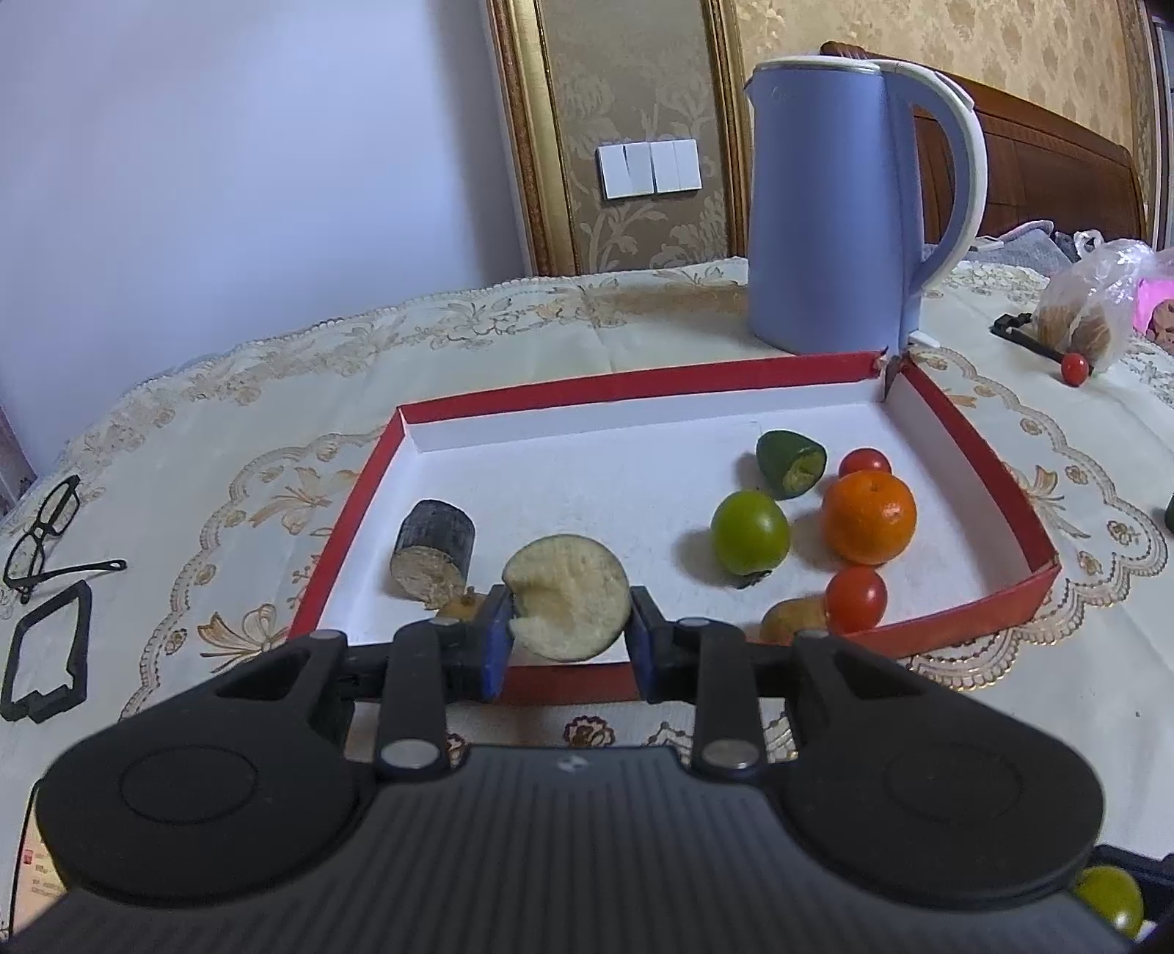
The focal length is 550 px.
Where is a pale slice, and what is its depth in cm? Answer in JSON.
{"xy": [569, 584], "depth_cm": 13.5}
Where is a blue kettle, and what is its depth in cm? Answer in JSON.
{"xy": [841, 276], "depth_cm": 34.4}
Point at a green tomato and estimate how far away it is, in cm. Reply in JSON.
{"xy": [748, 528], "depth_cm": 21.2}
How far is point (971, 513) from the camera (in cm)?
22.1
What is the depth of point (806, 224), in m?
0.340
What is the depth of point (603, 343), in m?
0.447
